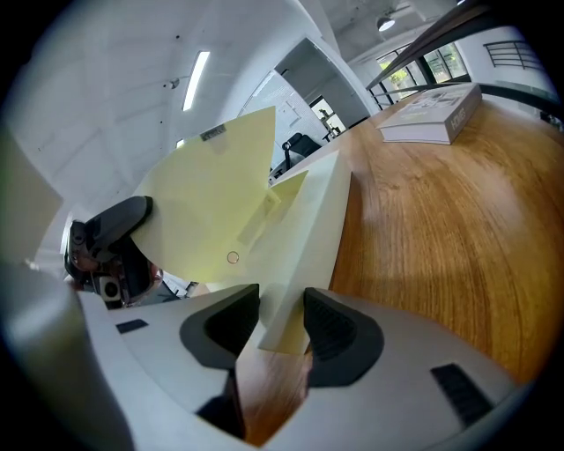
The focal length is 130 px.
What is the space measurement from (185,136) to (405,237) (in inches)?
200.64

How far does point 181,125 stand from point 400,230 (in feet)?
15.236

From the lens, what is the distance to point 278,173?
296.8 cm

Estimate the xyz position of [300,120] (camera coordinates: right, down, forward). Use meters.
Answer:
(0.356, -2.058, 2.274)

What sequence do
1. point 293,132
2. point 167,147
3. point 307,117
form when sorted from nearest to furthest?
1. point 307,117
2. point 293,132
3. point 167,147

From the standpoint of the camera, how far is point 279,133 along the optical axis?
2641 millimetres

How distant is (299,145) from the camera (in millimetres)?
2408

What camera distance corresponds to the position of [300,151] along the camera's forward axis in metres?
2.384

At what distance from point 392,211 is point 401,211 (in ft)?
0.038

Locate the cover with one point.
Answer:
(207, 203)

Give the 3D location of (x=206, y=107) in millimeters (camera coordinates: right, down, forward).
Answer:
(-2035, -3077, 2605)

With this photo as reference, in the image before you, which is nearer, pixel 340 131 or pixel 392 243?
pixel 392 243

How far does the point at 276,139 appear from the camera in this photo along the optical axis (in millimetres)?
2776

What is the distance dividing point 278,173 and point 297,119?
4.109ft

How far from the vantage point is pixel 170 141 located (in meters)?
2.818

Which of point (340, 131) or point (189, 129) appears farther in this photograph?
point (340, 131)

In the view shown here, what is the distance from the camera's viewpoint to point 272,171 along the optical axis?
253.0 cm

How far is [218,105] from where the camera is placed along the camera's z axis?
2498 mm
